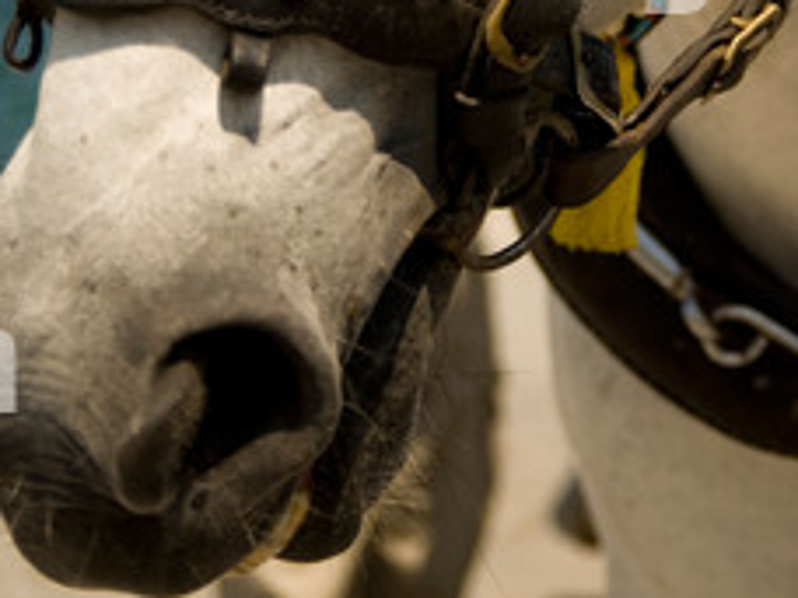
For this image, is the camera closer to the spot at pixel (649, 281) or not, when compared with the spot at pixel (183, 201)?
No.
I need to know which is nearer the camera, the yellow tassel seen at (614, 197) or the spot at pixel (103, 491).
spot at pixel (103, 491)
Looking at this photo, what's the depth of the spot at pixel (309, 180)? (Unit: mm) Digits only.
1080
